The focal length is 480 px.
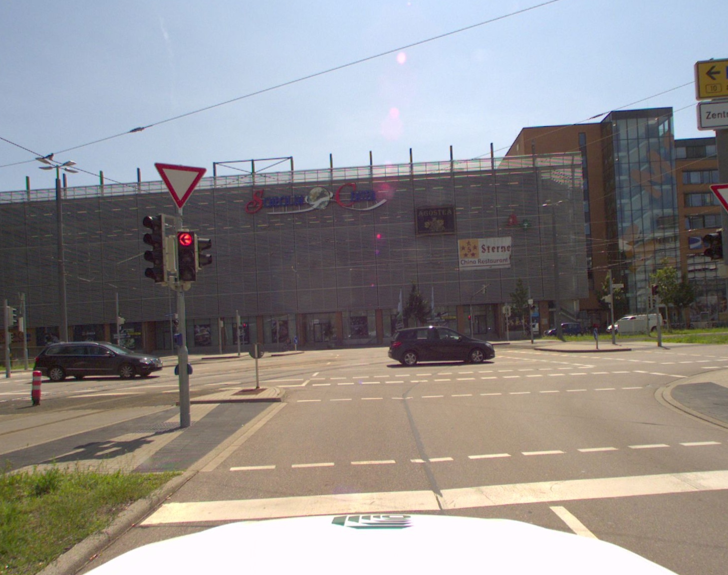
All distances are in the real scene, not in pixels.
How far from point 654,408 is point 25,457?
391 inches

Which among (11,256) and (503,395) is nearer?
(503,395)

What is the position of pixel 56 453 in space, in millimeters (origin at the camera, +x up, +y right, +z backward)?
(-2140, -4010, -6136)

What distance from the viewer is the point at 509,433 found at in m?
6.79

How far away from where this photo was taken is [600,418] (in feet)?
25.4

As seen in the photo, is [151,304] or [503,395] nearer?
[503,395]

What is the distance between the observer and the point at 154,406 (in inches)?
416

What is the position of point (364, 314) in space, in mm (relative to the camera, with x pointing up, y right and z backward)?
(-3712, -31, -64368)

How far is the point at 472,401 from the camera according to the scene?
9.98 m

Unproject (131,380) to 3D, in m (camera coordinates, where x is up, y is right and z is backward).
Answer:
(-3.59, -9.03, -18.60)

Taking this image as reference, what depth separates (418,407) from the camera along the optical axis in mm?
9330

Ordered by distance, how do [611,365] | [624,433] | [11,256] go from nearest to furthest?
[624,433] → [611,365] → [11,256]

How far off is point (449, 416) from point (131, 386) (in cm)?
1178

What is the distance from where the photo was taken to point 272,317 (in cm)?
6516

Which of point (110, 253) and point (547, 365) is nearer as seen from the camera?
point (547, 365)

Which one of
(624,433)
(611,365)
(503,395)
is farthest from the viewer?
(611,365)

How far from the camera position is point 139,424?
8.22 meters

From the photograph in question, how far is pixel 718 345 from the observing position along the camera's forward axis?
75.9 feet

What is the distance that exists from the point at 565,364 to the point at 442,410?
411 inches

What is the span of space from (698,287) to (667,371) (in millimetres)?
65541

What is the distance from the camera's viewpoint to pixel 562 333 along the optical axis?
4543 centimetres

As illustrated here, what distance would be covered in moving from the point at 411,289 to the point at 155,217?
4859cm

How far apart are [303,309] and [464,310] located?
71.5 feet
